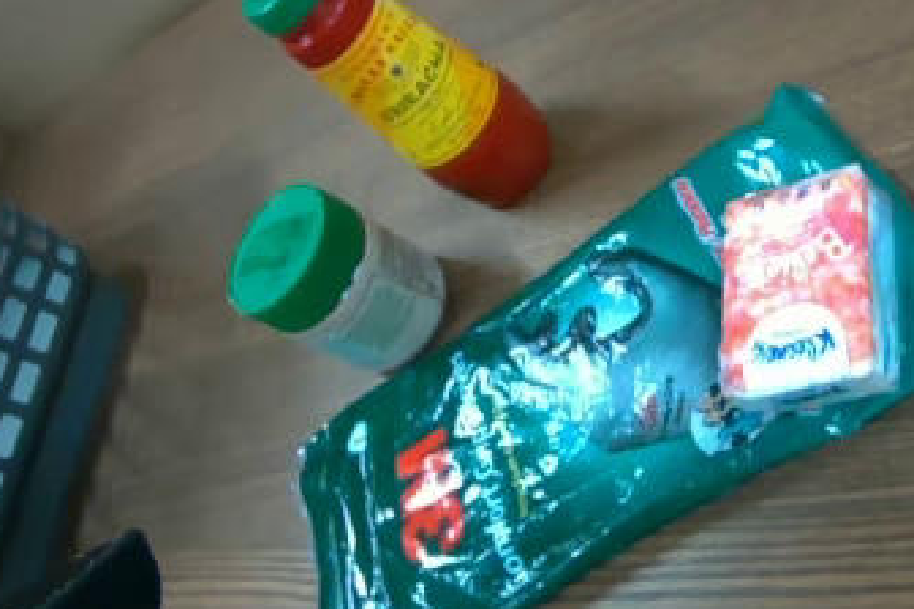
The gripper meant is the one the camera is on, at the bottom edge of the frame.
required lateral move for the green pouch at (550, 439) - left
the green lid at (303, 243) sideways distance from gripper - left: 12.3 cm
the sriracha bottle at (442, 104) depth value - 38.6 cm
the sriracha bottle at (442, 104) offset from gripper (L/R) - left: 6.3 cm
forward reach from fingertips to the green pouch at (550, 439) - 21.7 cm
